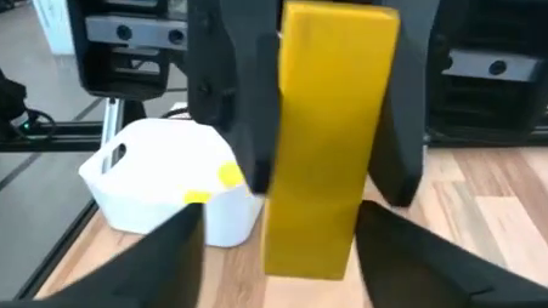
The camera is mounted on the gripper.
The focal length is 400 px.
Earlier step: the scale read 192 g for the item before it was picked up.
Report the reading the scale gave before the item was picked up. The scale read 192 g.
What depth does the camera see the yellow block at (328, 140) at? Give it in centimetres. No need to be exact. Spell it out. ten centimetres
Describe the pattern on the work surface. Wood-grain planks
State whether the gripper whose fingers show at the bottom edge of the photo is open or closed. The gripper is open, with its fingers apart.
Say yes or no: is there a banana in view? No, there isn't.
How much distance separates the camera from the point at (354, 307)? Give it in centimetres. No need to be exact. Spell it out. thirty-five centimetres
